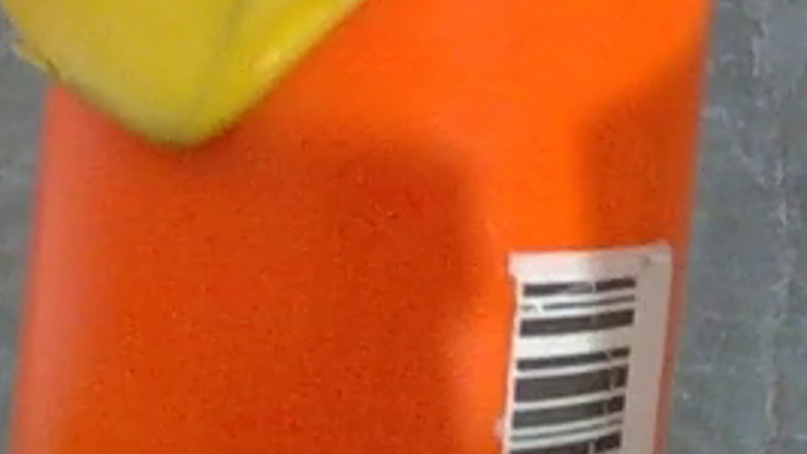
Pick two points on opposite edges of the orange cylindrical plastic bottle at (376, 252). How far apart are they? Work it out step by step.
Physical size ≈ 4.7 cm
Edge pixels: (36, 218), (680, 284)
Size in the image = √((680 − 36)² + (284 − 218)²) = 647 px
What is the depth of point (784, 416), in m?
0.31
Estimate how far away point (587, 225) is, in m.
0.08
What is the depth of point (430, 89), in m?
0.07
